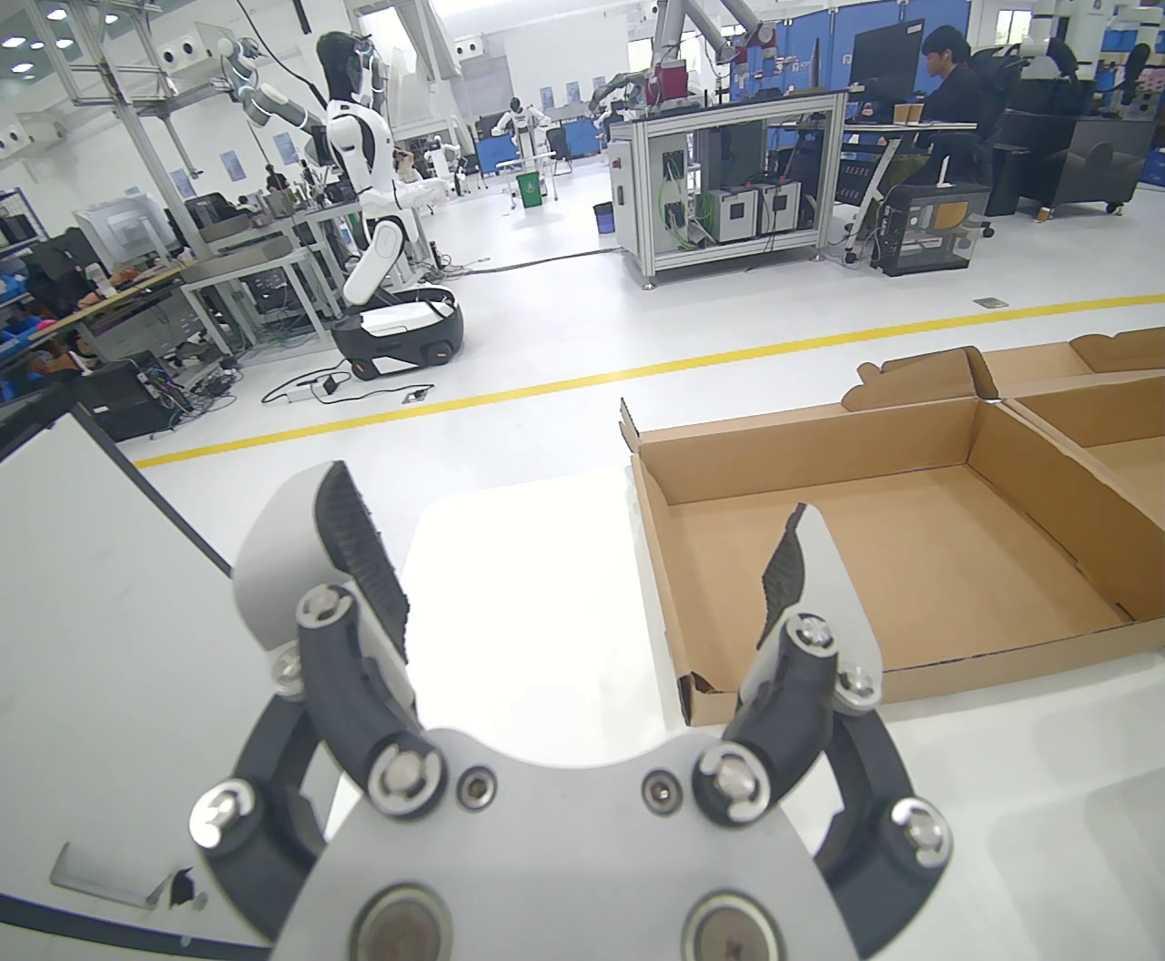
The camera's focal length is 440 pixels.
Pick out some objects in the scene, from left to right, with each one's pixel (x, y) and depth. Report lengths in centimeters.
1. black computer tower: [117, 395]; 235.7 cm
2. white desk: [313, 219]; 289.5 cm
3. white humanoid robot: [395, 321]; 234.0 cm
4. blue partition panel: [491, 151]; 608.5 cm
5. green bin: [529, 184]; 568.4 cm
6. white humanoid robot: [529, 126]; 558.4 cm
7. blue bin: [603, 212]; 418.5 cm
8. blue partition panel: [805, 30]; 248.2 cm
9. metal frame workbench: [832, 105]; 230.2 cm
10. black computer monitor: [885, 61]; 213.1 cm
11. white desk: [895, 135]; 224.8 cm
12. open cardboard box: [978, 546]; 32.6 cm

